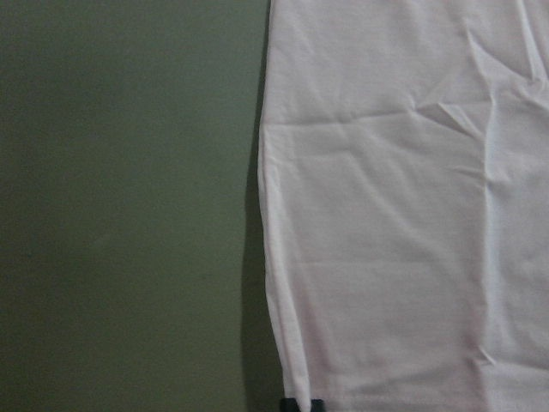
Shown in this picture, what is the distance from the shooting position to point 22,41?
0.163 metres

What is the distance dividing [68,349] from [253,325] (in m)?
0.073

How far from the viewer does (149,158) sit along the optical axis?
0.166 metres

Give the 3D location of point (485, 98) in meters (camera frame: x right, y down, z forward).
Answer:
(0.100, -0.052, 0.189)

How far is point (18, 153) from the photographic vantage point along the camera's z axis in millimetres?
159

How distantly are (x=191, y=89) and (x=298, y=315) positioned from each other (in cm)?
10.6

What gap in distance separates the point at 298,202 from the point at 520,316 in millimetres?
113

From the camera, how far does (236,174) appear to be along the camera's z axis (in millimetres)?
170

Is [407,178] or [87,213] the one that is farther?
[407,178]

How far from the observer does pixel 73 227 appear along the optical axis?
159 millimetres

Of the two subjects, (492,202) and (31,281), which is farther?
(492,202)

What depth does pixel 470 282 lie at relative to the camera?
7.05 inches

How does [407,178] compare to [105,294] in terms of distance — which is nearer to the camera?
[105,294]

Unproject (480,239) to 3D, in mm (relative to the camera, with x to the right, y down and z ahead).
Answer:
(94, 14, 182)

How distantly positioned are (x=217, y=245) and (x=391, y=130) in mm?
94

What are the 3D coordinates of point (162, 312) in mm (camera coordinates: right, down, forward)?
(-45, 42, 161)

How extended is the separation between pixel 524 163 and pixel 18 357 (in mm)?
233

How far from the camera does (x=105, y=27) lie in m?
0.169

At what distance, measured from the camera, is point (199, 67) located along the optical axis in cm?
17.2

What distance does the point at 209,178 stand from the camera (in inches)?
6.64

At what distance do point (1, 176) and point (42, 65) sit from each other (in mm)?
48
